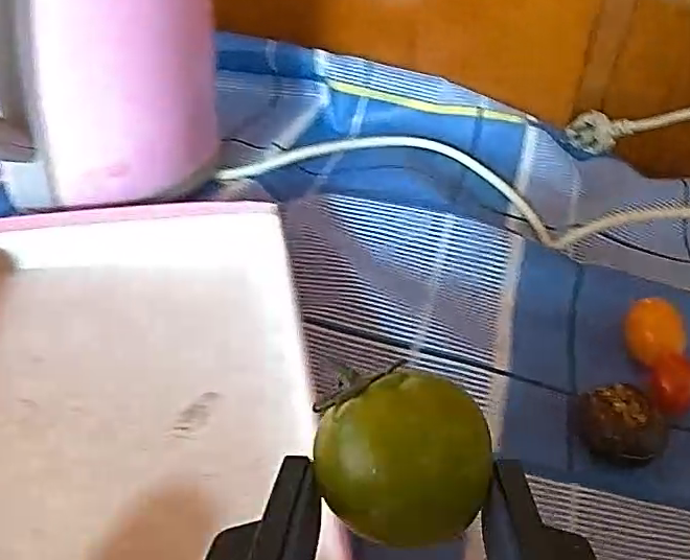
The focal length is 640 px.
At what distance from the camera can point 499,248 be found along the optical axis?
0.35 m

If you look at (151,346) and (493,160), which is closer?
(151,346)

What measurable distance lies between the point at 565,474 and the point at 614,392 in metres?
0.04

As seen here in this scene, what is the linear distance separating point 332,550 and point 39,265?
222 mm

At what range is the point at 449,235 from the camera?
355 millimetres

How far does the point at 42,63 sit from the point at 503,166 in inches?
12.34

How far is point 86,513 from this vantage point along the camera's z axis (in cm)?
20.9

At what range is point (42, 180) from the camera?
1.059 feet

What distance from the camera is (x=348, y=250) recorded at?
0.34 m

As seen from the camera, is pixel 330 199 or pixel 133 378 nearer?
pixel 133 378

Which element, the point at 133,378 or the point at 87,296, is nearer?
the point at 133,378

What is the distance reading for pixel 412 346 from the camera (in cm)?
29.4

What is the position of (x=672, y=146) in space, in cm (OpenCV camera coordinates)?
(26.1, -11.0, 46.1)

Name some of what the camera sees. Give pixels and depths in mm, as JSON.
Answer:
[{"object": "green tomato", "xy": [405, 460], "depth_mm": 101}, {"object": "pink tray", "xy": [70, 416], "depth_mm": 243}]

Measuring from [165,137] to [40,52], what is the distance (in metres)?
0.09

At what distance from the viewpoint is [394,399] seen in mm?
107

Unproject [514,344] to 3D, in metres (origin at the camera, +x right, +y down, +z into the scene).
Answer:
(0.083, 0.031, 0.305)

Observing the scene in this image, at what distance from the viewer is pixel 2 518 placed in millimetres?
201
